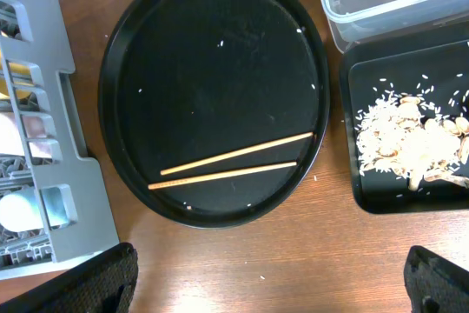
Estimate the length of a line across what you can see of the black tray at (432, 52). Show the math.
Physical size: about 19.8 cm
Opposite edges: (443, 28), (453, 208)
Size in pixels = sqrt((453 - 443)^2 + (208 - 28)^2) = 180 px
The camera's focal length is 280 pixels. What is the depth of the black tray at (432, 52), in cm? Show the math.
Distance from the camera = focal length * physical size / size in pixels = 280 * 19.8 / 180 = 30.8 cm
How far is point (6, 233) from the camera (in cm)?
54.1
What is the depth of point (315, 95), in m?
0.361
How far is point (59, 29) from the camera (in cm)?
47.3
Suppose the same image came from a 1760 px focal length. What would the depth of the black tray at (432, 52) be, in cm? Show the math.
Distance from the camera = focal length * physical size / size in pixels = 1760 * 19.8 / 180 = 193.6 cm
